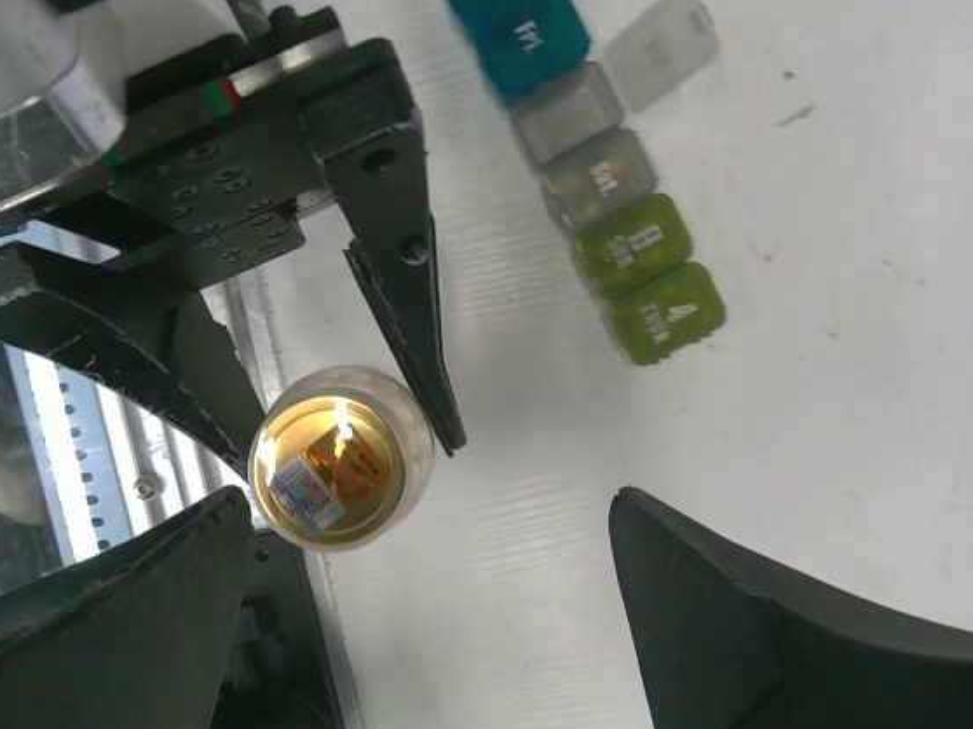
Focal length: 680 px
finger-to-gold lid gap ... 30 mm
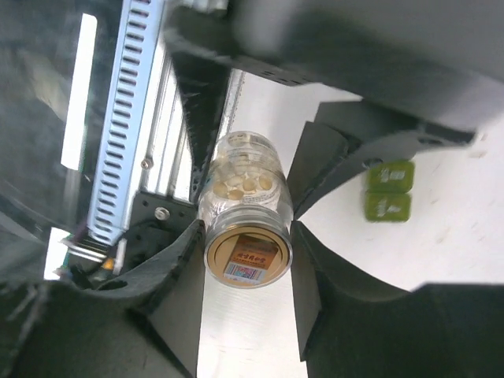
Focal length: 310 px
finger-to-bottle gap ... 17 mm
